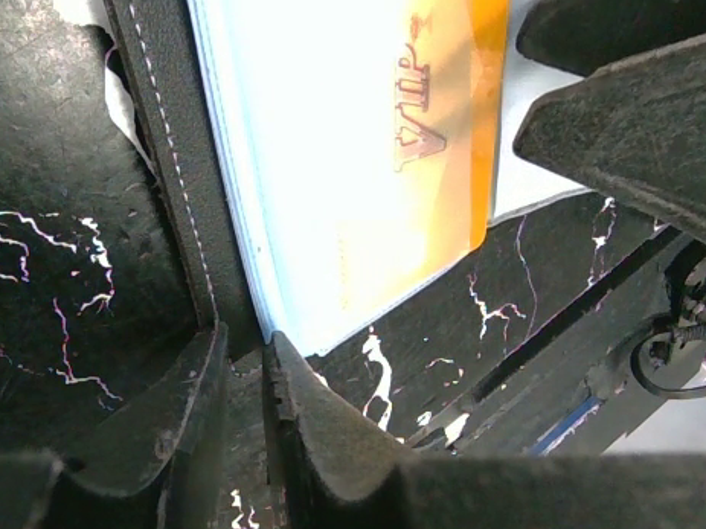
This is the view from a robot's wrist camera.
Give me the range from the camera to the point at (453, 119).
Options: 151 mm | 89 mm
151 mm

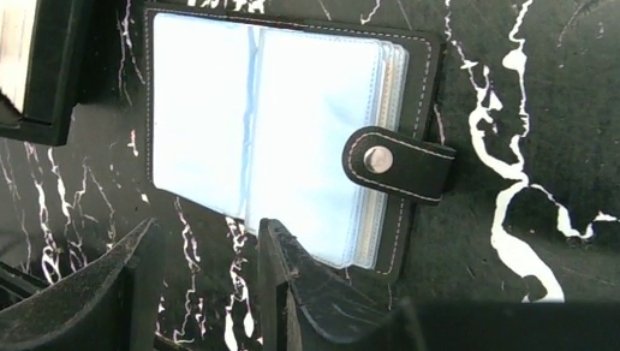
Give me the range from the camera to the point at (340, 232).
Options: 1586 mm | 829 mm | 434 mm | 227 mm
227 mm

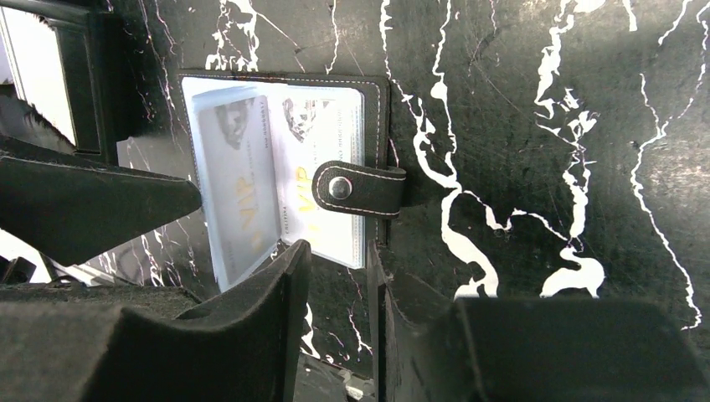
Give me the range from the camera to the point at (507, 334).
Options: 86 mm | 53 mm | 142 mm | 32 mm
32 mm

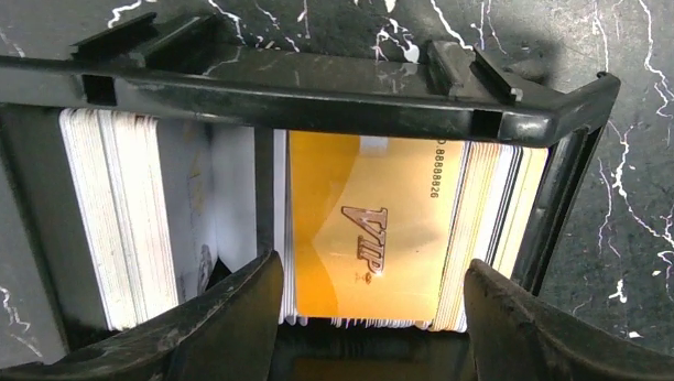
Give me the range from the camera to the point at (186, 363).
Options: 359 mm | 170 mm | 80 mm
80 mm

